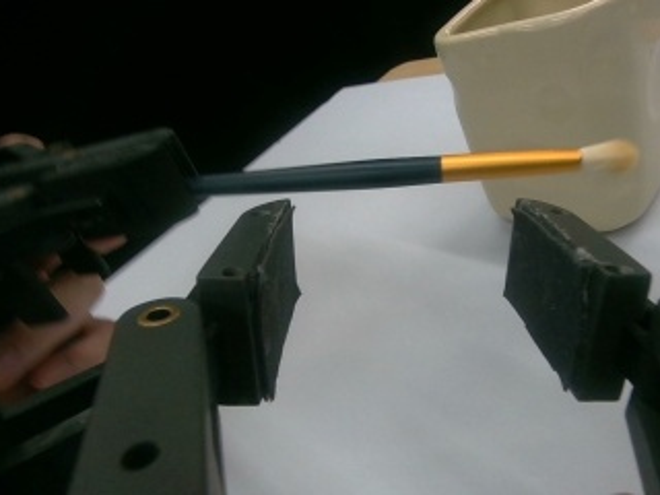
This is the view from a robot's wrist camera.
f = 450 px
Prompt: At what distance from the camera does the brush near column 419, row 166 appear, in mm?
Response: Around 122 millimeters

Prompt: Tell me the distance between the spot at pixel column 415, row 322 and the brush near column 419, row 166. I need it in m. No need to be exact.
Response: Around 0.12 meters

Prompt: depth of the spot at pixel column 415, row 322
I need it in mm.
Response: Around 226 millimeters

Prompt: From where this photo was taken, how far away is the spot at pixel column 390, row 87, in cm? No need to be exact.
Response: Around 51 centimeters

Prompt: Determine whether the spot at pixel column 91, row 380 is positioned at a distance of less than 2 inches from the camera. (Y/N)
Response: N

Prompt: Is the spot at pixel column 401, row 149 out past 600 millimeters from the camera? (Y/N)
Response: N

